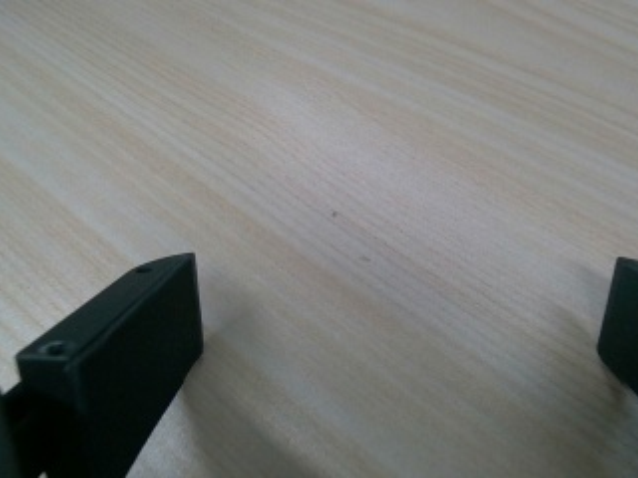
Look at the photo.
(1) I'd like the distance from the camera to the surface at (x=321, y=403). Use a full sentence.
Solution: The image puts the surface at (x=321, y=403) at a depth of 3.8 inches.
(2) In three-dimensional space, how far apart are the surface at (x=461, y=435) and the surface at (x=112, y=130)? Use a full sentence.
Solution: The distance separating the surface at (x=461, y=435) and the surface at (x=112, y=130) is roughly 5.0 inches.
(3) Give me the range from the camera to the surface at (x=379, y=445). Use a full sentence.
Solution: The distance from the camera to the surface at (x=379, y=445) comes out to 3.6 inches.
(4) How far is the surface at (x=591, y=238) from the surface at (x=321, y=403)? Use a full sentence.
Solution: Going straight from the surface at (x=591, y=238) to the surface at (x=321, y=403) covers 3.2 inches.
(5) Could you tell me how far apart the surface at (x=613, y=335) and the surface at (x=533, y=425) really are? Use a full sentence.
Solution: Going straight from the surface at (x=613, y=335) to the surface at (x=533, y=425) covers 1.0 inches.
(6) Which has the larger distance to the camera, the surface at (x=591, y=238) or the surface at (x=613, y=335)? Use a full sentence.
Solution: Of the surface at (x=591, y=238) and the surface at (x=613, y=335), the camera is farther from the surface at (x=591, y=238).
